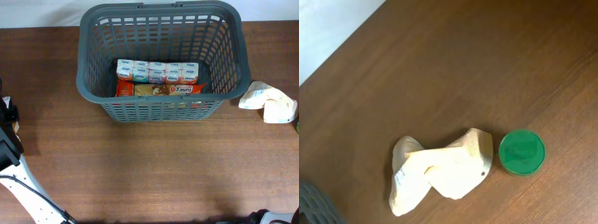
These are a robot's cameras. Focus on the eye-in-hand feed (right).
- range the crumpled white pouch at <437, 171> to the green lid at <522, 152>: 14.1 centimetres
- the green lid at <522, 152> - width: 6.6 centimetres
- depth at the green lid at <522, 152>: 39.9 centimetres
